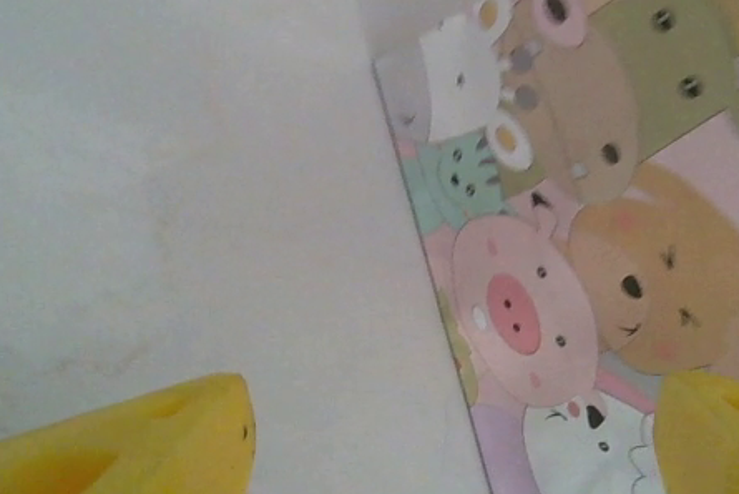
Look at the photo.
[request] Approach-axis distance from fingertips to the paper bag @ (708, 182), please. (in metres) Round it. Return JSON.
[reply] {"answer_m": 0.08}
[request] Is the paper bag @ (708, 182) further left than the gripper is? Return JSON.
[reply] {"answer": false}
